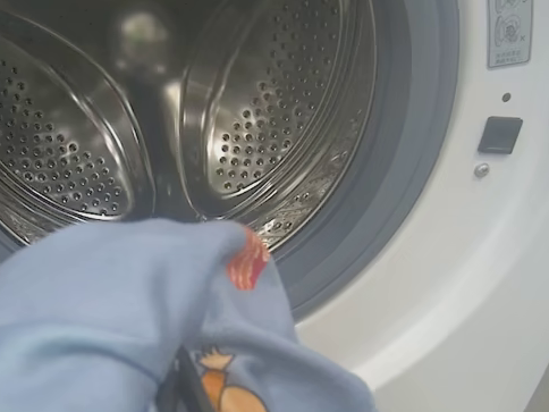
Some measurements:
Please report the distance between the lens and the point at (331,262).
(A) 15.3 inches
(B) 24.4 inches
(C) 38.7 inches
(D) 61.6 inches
(A)
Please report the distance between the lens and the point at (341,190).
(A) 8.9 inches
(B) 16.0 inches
(B)
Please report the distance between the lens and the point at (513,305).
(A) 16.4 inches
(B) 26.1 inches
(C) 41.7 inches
(A)
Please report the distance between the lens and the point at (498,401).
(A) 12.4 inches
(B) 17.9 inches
(B)
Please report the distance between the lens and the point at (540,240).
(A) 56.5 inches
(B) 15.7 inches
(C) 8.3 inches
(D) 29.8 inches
(B)
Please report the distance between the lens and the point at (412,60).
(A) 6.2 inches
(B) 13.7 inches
(B)
